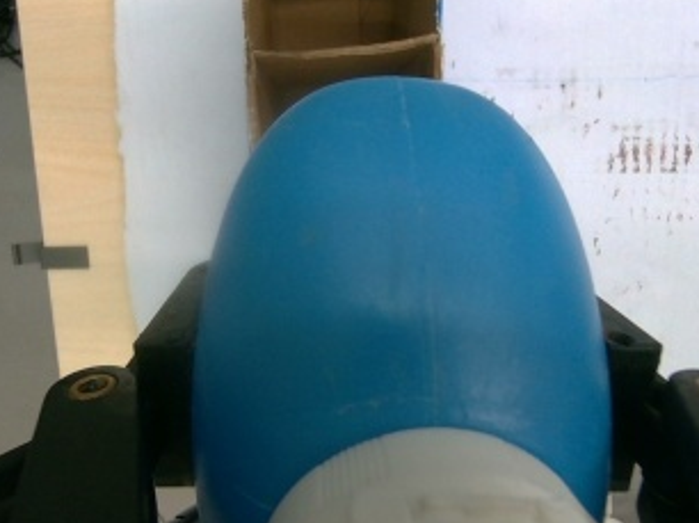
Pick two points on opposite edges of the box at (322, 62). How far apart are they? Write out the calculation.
Real size ~ 9.9 cm
Edge pixels: (247, 62), (439, 62)
Size in the image = 439 - 247 = 192 px
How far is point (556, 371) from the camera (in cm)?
6.7
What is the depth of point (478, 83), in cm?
41.6
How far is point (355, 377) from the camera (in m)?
0.063
